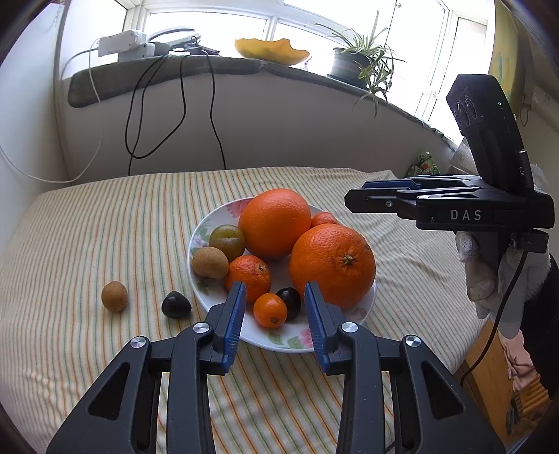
Could you work out the distance between the brown longan at (210, 262) and the kumquat at (270, 310)?
(A) 2.2 in
(B) 1.0 in
(C) 1.5 in
A
Report the point-to-point distance between the striped cloth at (105, 227) and the dark plum at (175, 305).
(A) 6.0 in
(B) 9.8 in
A
Seen from the camera, which is farther off, the potted plant at (353, 63) or the green plum at (227, 240)?
(A) the potted plant
(B) the green plum
A
distance from camera to the yellow bowl at (271, 51)?
(A) 13.4 in
(B) 6.5 in
A
What's the z-distance of the striped cloth at (105, 227) from the camera?
(A) 7.9 in
(B) 2.5 in
(C) 3.6 in
(D) 5.4 in
A
I'd like the distance from the camera to the brown longan at (210, 262).
(A) 9.0 in
(B) 5.9 in
B
The potted plant at (353, 63) from point (392, 295), distance?
(A) 44.0 in
(B) 23.4 in
B
camera to point (126, 192) longer than camera to the dark plum at (175, 305)?
(A) Yes
(B) No
A
